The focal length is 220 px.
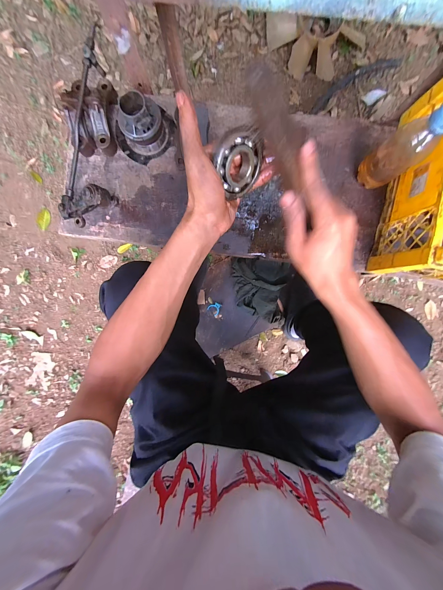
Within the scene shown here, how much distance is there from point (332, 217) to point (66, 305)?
93.8 cm

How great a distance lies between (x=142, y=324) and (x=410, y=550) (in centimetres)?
33.7

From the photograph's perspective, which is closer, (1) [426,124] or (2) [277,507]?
(2) [277,507]

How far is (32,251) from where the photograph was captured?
2.658 ft

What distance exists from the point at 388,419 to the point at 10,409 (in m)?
1.15

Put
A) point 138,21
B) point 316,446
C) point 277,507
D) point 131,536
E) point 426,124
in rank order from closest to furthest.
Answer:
point 131,536 < point 277,507 < point 426,124 < point 316,446 < point 138,21

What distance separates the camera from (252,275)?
0.79 m

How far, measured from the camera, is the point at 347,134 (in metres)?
0.42

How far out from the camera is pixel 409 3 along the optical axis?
27.3 cm

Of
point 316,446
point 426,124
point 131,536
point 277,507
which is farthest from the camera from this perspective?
point 316,446

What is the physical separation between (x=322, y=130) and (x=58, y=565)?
2.135ft

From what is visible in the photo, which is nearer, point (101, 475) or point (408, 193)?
point (101, 475)

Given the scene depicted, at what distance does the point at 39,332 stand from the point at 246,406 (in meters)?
0.85

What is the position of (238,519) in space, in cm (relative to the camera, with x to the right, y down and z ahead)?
(1.6, 21.0, 20.2)

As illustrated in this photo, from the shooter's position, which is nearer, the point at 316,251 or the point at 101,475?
the point at 101,475

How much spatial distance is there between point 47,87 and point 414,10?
1.05 meters

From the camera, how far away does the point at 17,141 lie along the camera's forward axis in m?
0.78

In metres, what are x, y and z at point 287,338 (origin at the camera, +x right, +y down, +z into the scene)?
(0.255, 0.171, 0.842)

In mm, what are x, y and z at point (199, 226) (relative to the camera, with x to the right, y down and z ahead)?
(-25, -80, 249)

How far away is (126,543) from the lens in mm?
179

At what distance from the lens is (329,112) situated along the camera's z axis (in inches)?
32.07

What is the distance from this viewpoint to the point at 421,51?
78.3cm

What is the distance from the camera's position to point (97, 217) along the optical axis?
1.405ft
